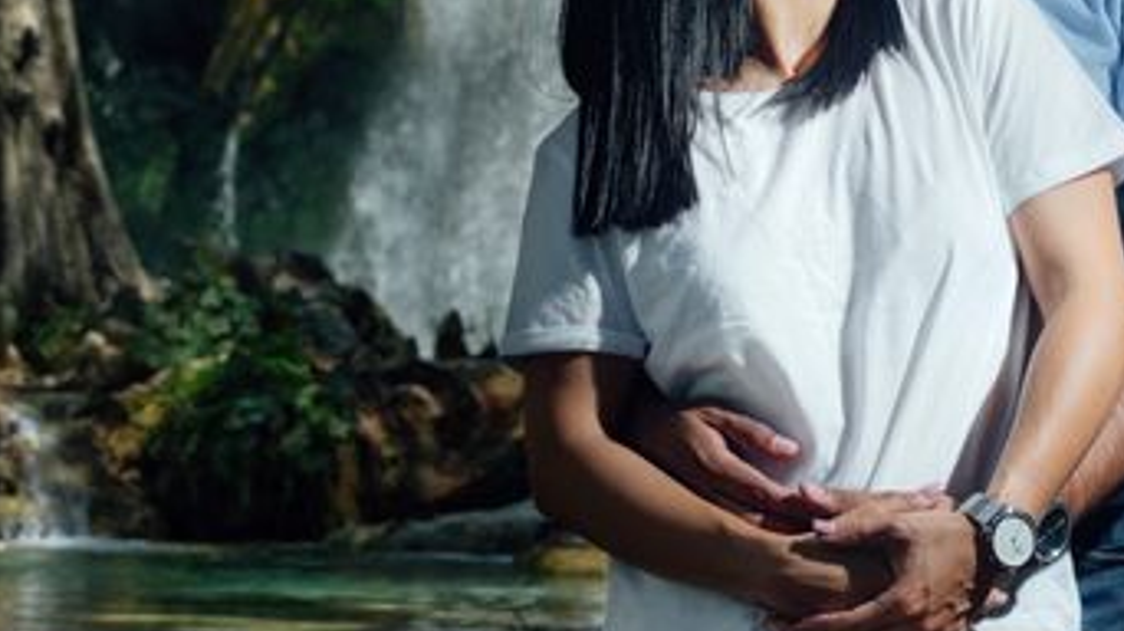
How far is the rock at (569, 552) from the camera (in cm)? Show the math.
Edge pixels: (524, 557), (606, 558)
Real size ~ 26.5 cm
Size in the image = sqrt((606 - 524)**2 + (558 - 557)**2) = 82 px
Focal length ~ 4010 px
Distance from the camera = focal length * real size / size in the image = 4010 * 26.5 / 82 = 1295.9 cm
